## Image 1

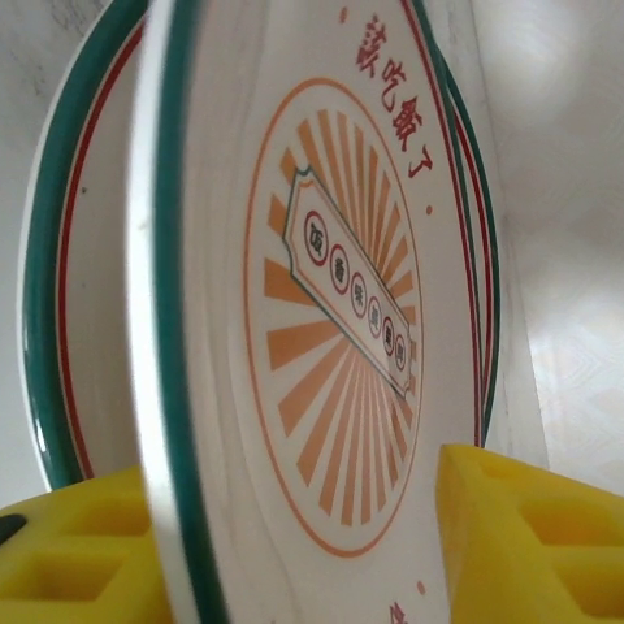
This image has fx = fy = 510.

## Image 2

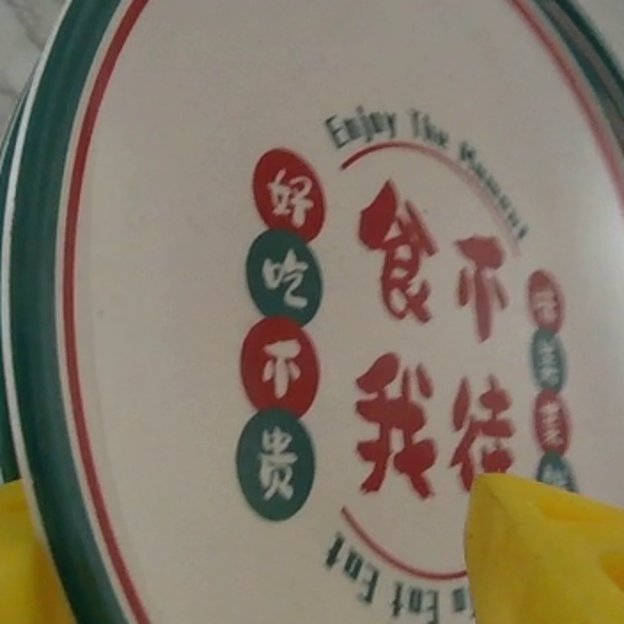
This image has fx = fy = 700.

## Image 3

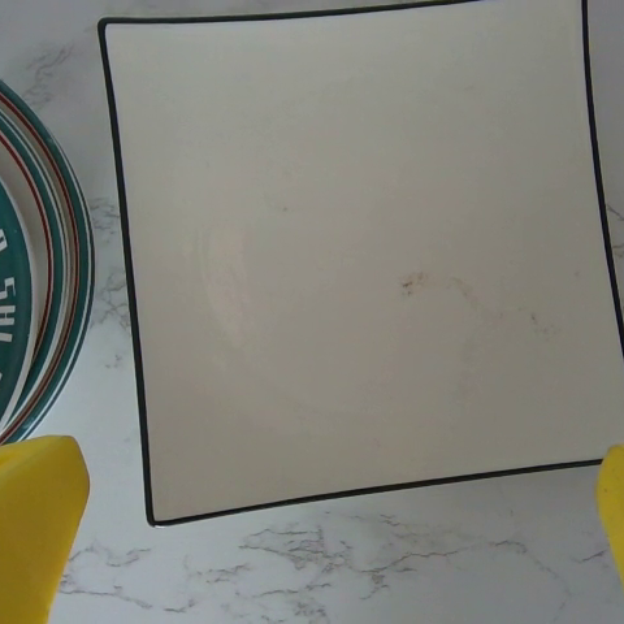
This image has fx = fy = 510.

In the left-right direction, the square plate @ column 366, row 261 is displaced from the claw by 1.0 cm right.
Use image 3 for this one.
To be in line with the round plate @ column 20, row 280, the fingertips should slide 12.3 cm left.
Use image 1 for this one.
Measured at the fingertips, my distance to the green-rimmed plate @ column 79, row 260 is 5.9 cm.
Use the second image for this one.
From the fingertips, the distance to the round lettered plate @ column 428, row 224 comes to 7.8 cm.
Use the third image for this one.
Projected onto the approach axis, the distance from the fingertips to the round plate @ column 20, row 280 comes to 10.1 cm.
